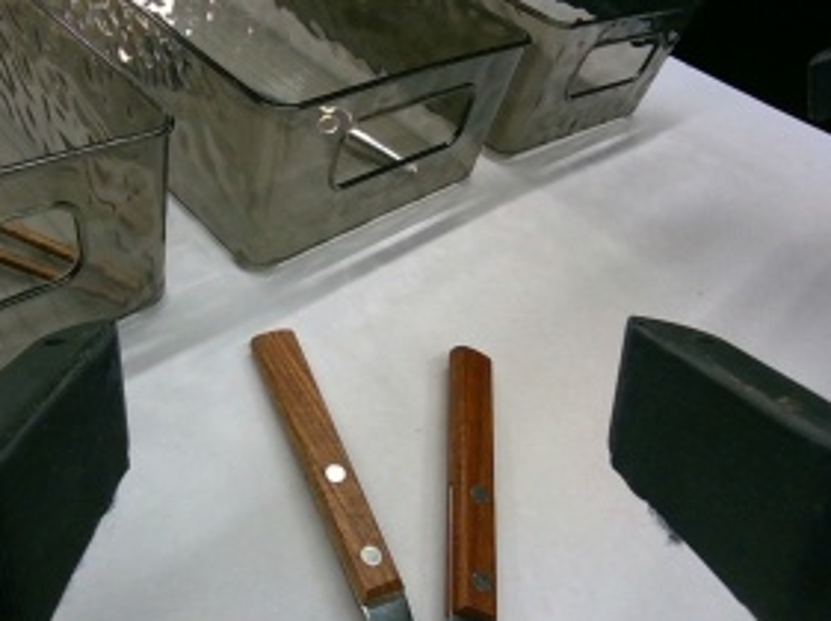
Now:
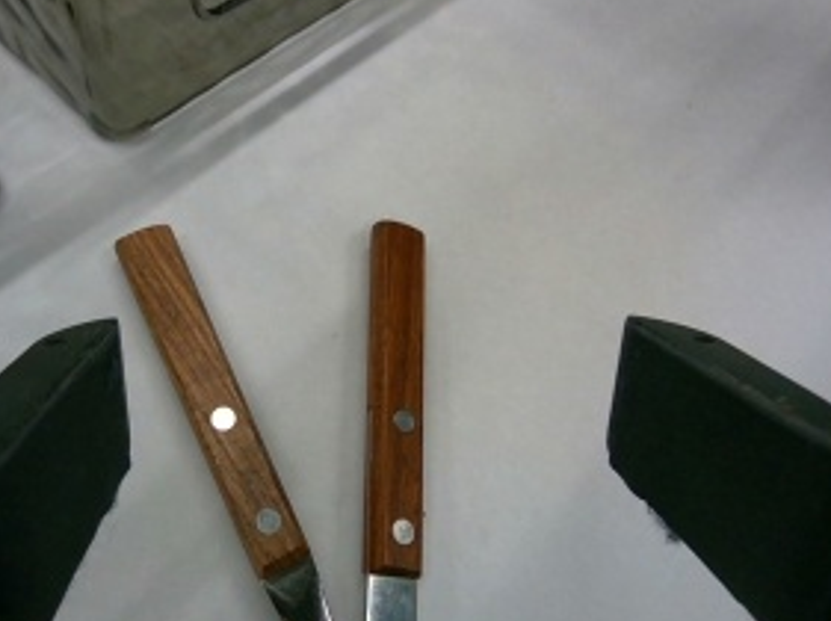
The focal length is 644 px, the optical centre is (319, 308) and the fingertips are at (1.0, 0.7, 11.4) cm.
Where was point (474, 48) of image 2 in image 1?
[525, 237]
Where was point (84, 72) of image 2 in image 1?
[244, 215]
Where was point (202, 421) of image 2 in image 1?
[318, 473]
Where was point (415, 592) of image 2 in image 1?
out of view
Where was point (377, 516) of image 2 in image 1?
[458, 566]
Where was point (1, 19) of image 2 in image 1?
[181, 178]
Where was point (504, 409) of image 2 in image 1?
[559, 505]
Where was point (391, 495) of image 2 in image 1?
[470, 551]
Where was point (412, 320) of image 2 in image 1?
[484, 421]
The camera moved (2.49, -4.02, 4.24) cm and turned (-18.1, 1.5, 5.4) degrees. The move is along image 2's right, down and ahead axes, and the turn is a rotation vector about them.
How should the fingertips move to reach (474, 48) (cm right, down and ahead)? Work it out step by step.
Match in image 1: (525, 237)
Lens distortion: small
With the camera's turn undone = (525, 237) rotated by (18.1, -1.5, -5.4) degrees = (507, -3)
Disparity in y = -3 - 48 = -51 px
Pixels from centre = -3 - 308 = -311 px
Depth = (focal length × move down - pixels from centre × move ahead) / disparity = (644 × (-4.02) - (-311) × 4.24) / (-51) = (-2588.88 - (-1318.64)) / (-51) = -1270.24 / (-51) = 24.9 cm
Right of the camera = (x - centre x) × depth / focal length = (474 - 319) × 24.9 / 644 = 6.0 cm
Down from the camera = (y - centre y) × depth / focal length = (48 - 308) × 24.9 / 644 = -10.1 cm
From the fingertips = (right, down, depth) - fingertips = (6.0, -10.1, 24.9) - (1.0, 0.7, 11.4) = (5.0, -10.8, 13.5) cm
Between the fingers? no
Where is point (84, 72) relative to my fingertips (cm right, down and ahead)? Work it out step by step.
Match in image 1: (244, 215)
Lens distortion: small
With the camera's turn undone = (244, 215) rotated by (18.1, -1.5, -5.4) degrees = (199, -1)
Disparity in x = 199 - 84 = 115 px
Pixels from centre = 199 - 319 = -120 px
Depth = (focal length × move right - pixels from centre × move ahead) / disparity = (644 × 2.49 - (-120) × 4.24) / 115 = (1603.56 - (-508.8)) / 115 = 2112.36 / 115 = 18.4 cm
Right of the camera = (x - centre x) × depth / focal length = (84 - 319) × 18.4 / 644 = -6.7 cm
Down from the camera = (y - centre y) × depth / focal length = (72 - 308) × 18.4 / 644 = -6.7 cm
From the fingertips = (right, down, depth) - fingertips = (-6.7, -6.7, 18.4) - (1.0, 0.7, 11.4) = (-7.7, -7.4, 7.0) cm
Between the fingers? no
